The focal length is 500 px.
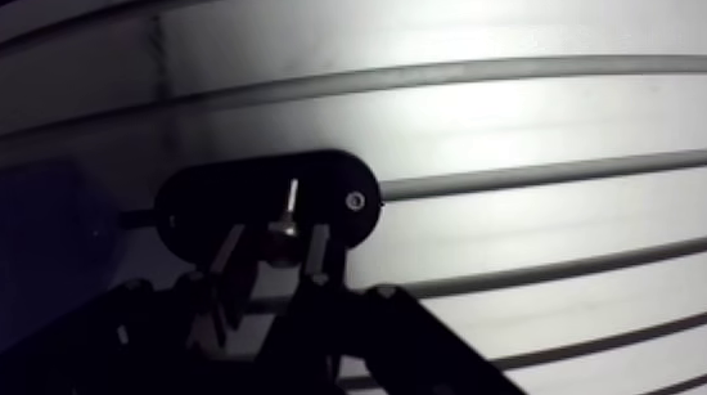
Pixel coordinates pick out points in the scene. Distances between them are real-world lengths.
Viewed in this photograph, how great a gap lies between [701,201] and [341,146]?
7.66 inches

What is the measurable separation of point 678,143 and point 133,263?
284 millimetres

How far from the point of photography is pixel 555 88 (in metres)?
0.21

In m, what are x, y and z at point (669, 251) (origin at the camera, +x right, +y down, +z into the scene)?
(0.173, 0.030, 0.229)

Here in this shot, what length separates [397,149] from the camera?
0.704 ft

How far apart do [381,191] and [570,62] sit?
0.356 ft

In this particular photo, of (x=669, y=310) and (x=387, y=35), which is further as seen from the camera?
(x=669, y=310)

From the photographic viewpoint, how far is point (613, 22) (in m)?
0.20

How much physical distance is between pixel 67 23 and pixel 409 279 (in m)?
0.21

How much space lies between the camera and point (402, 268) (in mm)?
228

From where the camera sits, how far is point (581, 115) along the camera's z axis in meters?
0.21

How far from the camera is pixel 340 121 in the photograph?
0.696ft

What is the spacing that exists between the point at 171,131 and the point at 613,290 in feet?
0.77

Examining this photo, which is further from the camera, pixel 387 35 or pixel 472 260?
pixel 472 260

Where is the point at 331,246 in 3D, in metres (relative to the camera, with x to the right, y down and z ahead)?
(-0.007, 0.016, 0.161)

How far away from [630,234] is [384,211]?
128 millimetres

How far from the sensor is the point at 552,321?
0.23m

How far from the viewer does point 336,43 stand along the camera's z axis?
0.671 feet

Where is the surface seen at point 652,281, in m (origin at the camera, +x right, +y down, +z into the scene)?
(0.162, 0.046, 0.229)

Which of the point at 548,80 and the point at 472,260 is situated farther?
the point at 472,260

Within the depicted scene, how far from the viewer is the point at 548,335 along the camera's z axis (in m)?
0.24
